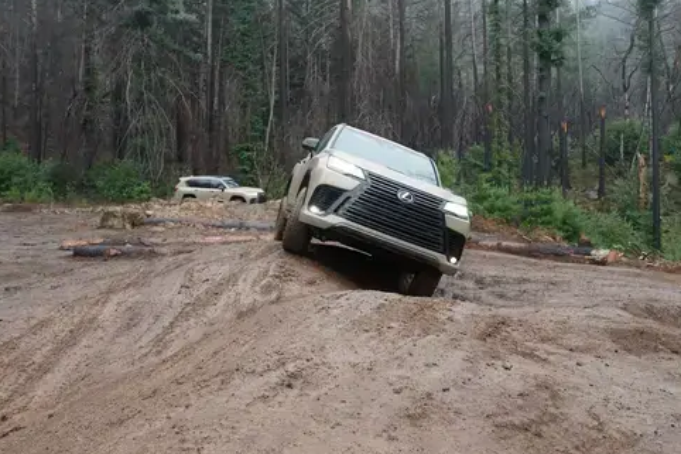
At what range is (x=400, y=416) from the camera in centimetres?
417

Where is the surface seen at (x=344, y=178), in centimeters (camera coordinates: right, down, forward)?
(4, -55, 815)

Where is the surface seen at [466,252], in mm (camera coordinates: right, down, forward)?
(2646, 528, 14980)

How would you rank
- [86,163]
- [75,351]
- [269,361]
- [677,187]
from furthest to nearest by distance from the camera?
[677,187]
[86,163]
[75,351]
[269,361]

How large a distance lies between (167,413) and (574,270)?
392 inches

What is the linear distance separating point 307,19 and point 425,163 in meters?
31.4

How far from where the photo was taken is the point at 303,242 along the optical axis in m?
9.00

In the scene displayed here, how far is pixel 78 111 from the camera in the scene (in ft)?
128

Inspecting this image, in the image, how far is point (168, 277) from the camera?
372 inches

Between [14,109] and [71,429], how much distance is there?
55.6 metres

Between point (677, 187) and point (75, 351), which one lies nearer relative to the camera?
point (75, 351)

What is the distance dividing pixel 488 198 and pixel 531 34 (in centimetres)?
670

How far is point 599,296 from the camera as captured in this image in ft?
31.1

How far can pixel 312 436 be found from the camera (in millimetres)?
3828

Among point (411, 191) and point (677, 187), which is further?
point (677, 187)

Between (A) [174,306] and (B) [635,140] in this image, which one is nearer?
(A) [174,306]

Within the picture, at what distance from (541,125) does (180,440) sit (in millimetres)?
20865

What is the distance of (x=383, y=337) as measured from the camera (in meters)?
5.53

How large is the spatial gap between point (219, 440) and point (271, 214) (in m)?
16.9

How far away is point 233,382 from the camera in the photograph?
184 inches

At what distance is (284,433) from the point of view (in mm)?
3831

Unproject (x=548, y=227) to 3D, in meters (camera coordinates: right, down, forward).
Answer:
(5.78, -0.01, 19.87)

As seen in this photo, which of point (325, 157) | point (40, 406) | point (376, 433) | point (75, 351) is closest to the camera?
point (376, 433)
